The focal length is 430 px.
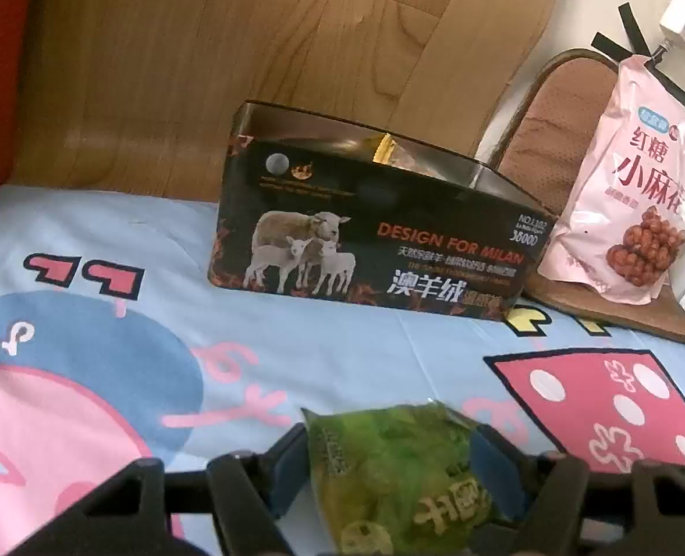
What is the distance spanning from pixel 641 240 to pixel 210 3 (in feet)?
1.384

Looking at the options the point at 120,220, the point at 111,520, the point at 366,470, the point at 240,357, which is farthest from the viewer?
the point at 120,220

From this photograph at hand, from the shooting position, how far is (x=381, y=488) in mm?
134

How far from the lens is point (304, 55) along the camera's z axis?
307 mm

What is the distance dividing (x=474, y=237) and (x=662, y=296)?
16.49 inches

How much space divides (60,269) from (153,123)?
6.28 inches

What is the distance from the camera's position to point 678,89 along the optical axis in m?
0.364

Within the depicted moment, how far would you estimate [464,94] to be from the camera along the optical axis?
0.349 meters

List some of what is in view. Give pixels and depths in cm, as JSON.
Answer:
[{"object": "green packet", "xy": [405, 481], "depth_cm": 13.7}, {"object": "box", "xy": [378, 237], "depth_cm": 23.1}]

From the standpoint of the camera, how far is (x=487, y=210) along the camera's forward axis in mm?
234

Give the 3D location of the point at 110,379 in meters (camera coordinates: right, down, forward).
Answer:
(-0.096, 0.038, 0.156)

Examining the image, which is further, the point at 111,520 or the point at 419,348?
the point at 419,348

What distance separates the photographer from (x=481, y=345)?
0.250 meters

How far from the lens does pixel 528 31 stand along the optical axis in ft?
0.996

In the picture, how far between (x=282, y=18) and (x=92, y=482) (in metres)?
0.312

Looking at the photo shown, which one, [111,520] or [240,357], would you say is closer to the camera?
[111,520]

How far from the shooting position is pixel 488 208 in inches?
9.19

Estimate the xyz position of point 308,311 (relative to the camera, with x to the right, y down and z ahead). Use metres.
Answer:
(-0.018, 0.018, 0.233)
